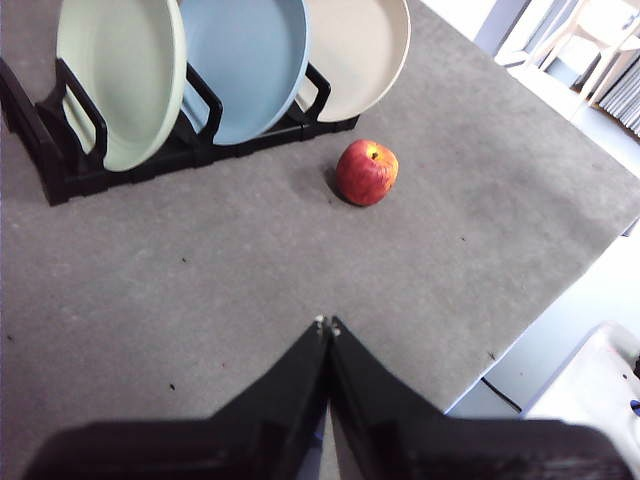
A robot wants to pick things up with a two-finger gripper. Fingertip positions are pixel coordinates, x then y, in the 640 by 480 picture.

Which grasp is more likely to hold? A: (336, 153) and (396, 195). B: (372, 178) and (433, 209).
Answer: A

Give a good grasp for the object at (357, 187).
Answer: [[331, 157], [398, 192]]

